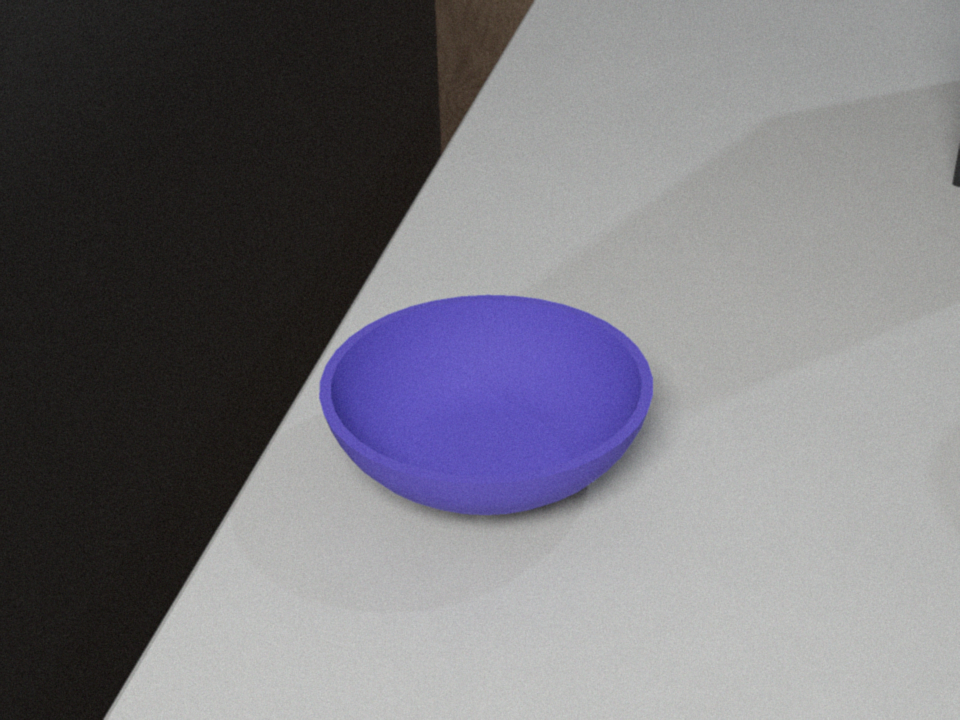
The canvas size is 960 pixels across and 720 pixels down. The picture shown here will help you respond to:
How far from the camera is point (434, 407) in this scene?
1.261ft

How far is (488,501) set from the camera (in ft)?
1.073

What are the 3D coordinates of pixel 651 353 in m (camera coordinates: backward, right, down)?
(-0.413, 0.051, -0.002)

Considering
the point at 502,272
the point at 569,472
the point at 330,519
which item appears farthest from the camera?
the point at 502,272

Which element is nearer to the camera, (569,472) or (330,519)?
(569,472)

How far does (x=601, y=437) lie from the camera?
1.194ft

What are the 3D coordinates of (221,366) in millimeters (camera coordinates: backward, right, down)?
(-693, -129, 3)

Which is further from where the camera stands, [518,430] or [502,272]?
[502,272]

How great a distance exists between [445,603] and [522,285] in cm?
14.9

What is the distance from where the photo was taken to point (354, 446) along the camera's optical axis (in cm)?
33.4

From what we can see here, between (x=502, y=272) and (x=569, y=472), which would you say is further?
(x=502, y=272)

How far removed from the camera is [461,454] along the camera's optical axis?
1.204 ft

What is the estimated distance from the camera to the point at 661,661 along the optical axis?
309 mm

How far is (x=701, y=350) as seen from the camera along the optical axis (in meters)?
0.414

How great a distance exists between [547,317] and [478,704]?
0.125 metres

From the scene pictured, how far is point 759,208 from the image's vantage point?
49.0 cm

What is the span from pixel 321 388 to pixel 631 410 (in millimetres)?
80

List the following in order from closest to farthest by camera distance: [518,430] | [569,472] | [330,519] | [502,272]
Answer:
[569,472], [330,519], [518,430], [502,272]

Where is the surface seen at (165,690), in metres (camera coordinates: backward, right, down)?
(-0.305, -0.069, 0.073)

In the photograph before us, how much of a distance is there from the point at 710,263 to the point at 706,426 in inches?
3.62

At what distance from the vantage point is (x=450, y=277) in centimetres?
45.4
